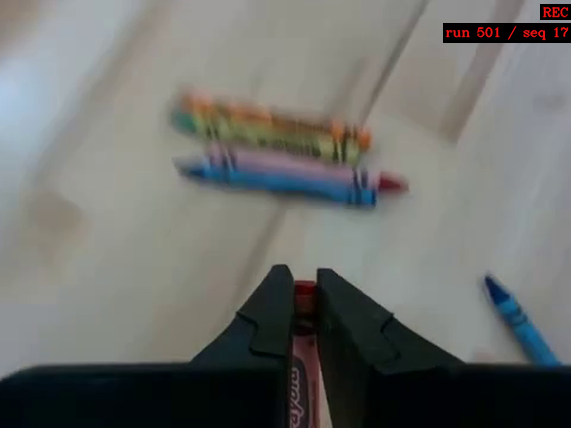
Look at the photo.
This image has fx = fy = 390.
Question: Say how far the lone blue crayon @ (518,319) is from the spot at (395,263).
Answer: 5.4cm.

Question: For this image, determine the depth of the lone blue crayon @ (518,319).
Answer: 16.4cm.

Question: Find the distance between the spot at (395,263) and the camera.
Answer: 17.4cm.

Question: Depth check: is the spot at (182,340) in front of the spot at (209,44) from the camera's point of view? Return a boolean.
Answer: True

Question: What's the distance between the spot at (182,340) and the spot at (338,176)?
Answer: 10.0cm.

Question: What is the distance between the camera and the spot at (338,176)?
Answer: 17.5cm.

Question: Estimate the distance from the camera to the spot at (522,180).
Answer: 18.3cm.

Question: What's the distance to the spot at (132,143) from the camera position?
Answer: 18.4cm.

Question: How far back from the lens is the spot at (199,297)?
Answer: 17.0cm.

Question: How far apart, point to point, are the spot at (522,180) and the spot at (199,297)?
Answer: 15.8cm.

